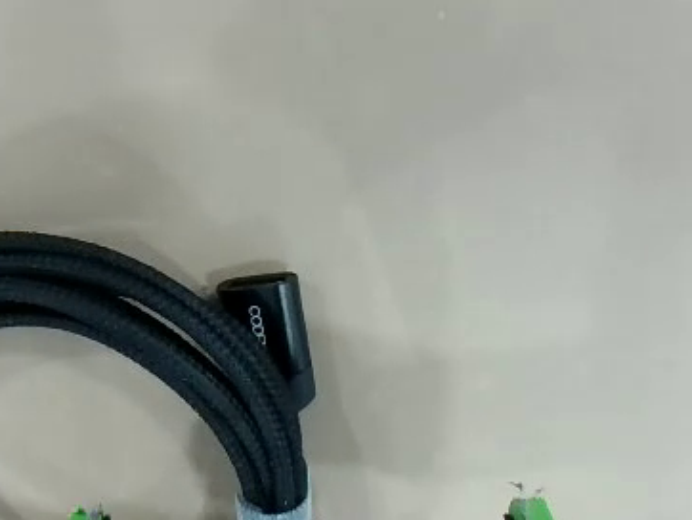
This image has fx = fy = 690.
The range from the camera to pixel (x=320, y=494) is 17.3 centimetres.
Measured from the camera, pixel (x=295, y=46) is 14.5 centimetres away.
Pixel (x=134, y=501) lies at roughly 16.8 centimetres from the camera.
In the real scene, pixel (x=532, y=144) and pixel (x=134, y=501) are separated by 13.4 centimetres, point to point.
